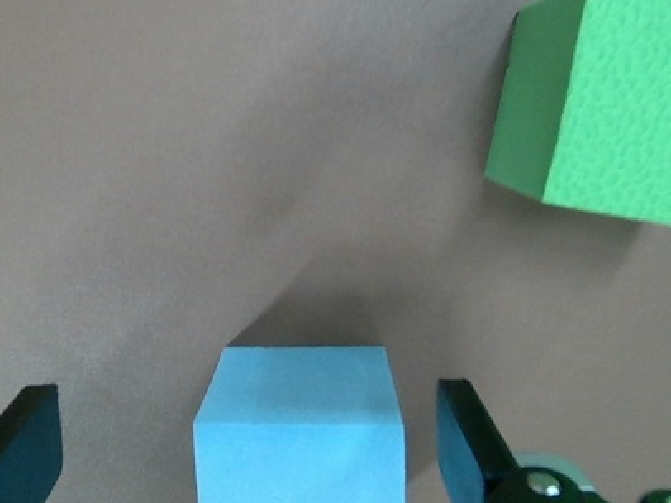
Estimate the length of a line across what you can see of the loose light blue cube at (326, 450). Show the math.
True size ~ 5.9 cm
Edges: (194, 450), (405, 450)
Apparent size = 405 - 194 = 211 px
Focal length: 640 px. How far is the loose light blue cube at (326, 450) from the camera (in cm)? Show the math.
Depth = focal length * true size / apparent size = 640 * 5.9 / 211 = 17.9 cm
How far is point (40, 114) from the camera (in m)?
0.23
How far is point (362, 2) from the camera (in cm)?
22.3
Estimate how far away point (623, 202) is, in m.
0.17
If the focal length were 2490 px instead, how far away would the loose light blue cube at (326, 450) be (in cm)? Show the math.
Depth = focal length * true size / apparent size = 2490 * 5.9 / 211 = 69.6 cm
